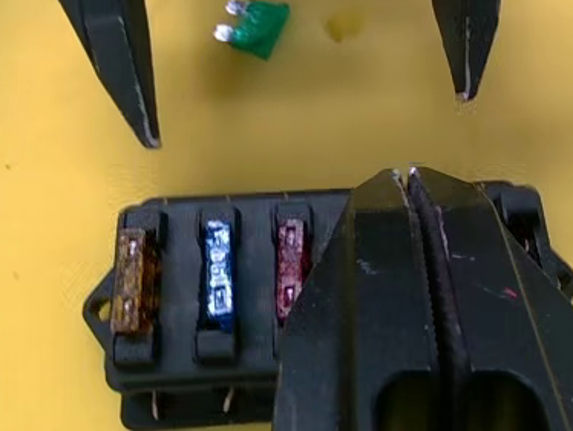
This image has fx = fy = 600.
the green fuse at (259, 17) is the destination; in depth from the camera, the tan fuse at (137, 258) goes farther
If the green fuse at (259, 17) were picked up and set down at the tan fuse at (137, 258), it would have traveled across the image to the left.
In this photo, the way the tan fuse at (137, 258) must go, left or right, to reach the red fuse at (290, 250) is right.
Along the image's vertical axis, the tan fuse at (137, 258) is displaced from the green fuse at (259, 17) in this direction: down.
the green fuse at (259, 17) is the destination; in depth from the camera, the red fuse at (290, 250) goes farther
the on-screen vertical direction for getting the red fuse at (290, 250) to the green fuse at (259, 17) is up
